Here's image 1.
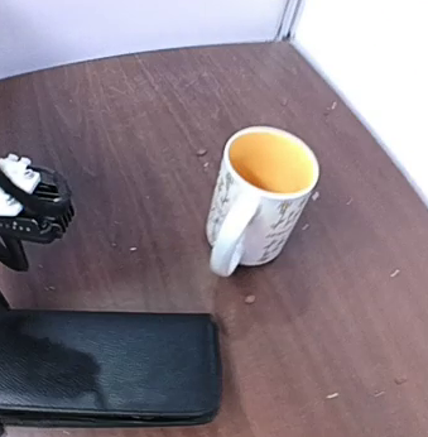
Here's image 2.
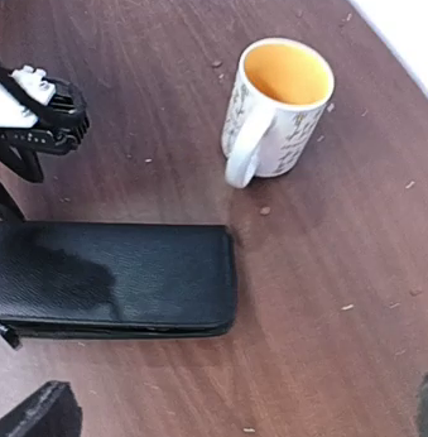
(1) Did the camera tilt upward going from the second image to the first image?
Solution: yes
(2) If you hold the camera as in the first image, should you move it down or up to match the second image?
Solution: down
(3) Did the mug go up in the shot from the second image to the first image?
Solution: no
